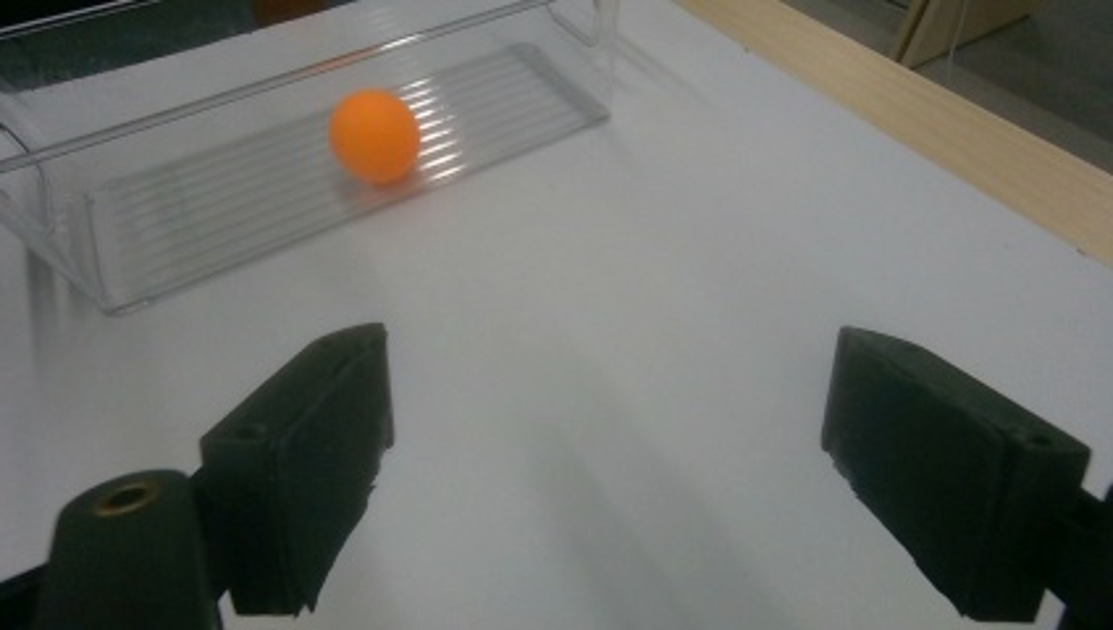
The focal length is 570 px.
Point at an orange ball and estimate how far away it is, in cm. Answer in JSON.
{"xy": [374, 124], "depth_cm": 24.9}
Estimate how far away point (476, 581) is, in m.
0.171
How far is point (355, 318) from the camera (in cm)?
22.9
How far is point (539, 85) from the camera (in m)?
0.321
